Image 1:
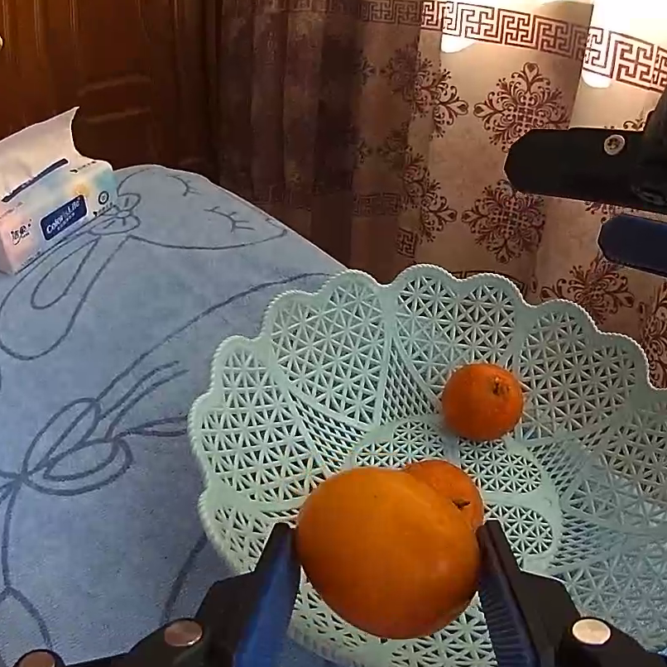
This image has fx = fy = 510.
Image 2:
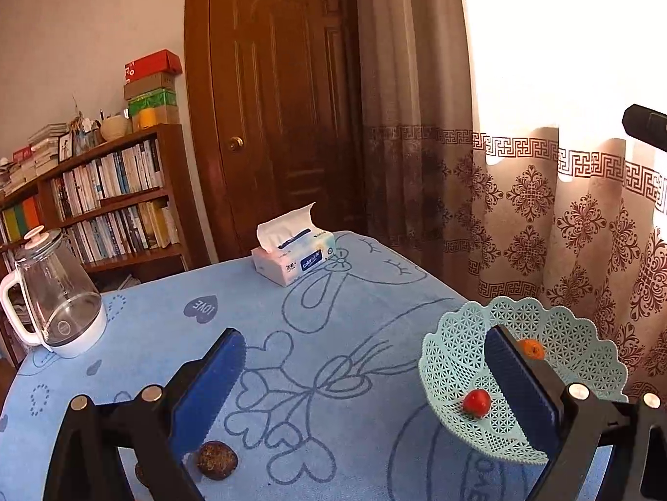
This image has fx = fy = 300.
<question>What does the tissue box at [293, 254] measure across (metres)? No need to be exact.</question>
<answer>0.14 metres.</answer>
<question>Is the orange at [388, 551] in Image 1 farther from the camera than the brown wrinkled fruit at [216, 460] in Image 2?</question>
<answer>No.</answer>
